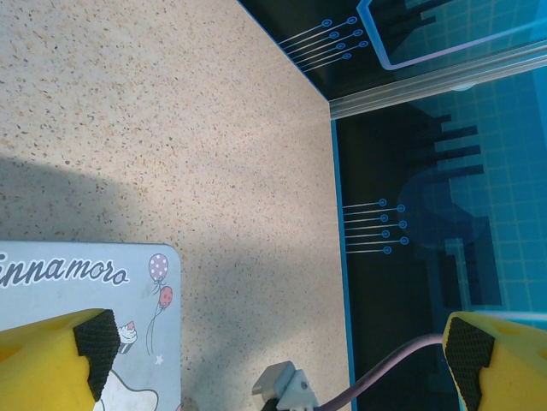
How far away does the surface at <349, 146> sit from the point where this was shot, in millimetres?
838 mm
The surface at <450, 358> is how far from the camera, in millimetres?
90 mm
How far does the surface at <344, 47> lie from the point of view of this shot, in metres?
0.641 m
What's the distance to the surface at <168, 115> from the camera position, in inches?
13.3 in
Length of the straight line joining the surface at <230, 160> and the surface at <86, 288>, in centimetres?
27.5 cm
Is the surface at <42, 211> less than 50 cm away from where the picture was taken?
yes
